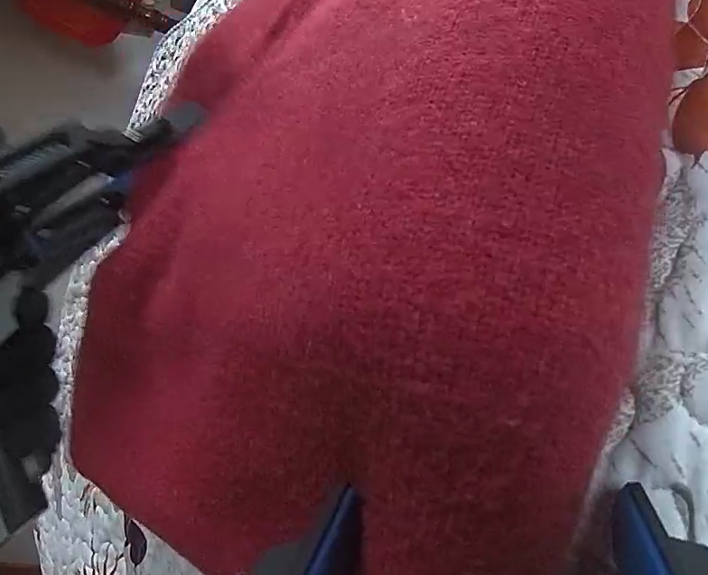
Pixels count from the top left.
nearer of the point at [79, 51] and the point at [379, 461]: the point at [379, 461]
the point at [143, 113] depth: 60.8cm
depth gap the point at [361, 172] vs the point at [421, 371]: 2.5cm
the point at [291, 264] camera range: 13.5cm
the point at [483, 181] z-depth: 10.1cm
